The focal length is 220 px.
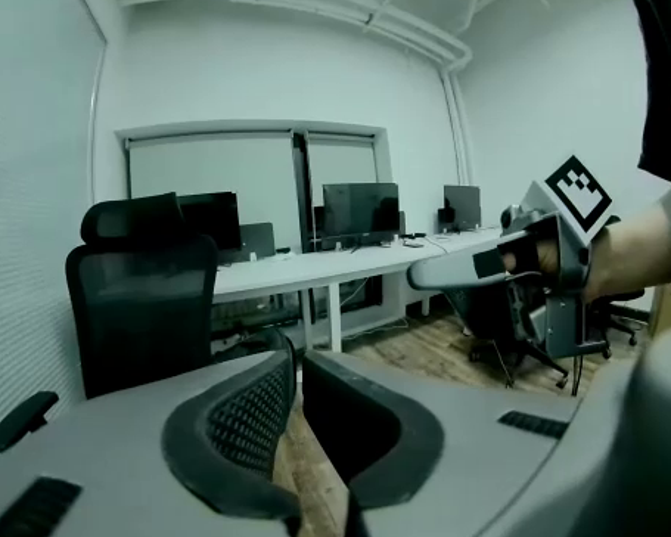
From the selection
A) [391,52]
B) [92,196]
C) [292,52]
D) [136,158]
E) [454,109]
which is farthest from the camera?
[454,109]

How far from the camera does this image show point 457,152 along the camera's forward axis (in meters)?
2.459

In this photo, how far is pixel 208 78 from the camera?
1162 millimetres

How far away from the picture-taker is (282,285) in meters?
1.045

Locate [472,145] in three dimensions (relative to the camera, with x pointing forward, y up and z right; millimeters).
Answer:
(2494, 1519, 1835)

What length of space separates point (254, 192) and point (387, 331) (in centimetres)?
173.2

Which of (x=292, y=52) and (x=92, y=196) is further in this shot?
(x=292, y=52)

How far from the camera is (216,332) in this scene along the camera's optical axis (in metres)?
1.924

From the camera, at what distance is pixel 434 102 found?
7.260ft

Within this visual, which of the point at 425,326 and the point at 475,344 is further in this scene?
the point at 425,326

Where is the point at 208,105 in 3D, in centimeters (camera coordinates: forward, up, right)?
(121.4, 120.5, -89.7)

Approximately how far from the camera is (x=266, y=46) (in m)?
1.294

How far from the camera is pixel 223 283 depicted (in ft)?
3.287

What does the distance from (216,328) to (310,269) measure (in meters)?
1.427

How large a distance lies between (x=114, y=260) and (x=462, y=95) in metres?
3.797

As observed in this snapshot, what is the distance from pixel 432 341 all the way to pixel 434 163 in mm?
1845

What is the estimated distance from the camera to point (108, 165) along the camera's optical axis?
0.912m

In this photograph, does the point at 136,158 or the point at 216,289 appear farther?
the point at 136,158

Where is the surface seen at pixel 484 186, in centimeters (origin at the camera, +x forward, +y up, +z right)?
(257.9, 98.8, 194.7)

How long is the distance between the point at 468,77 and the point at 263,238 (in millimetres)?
3272

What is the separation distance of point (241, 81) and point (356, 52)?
4.122 ft

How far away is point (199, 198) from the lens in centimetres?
115.1

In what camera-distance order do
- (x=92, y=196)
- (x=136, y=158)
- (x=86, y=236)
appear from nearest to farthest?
(x=86, y=236)
(x=92, y=196)
(x=136, y=158)
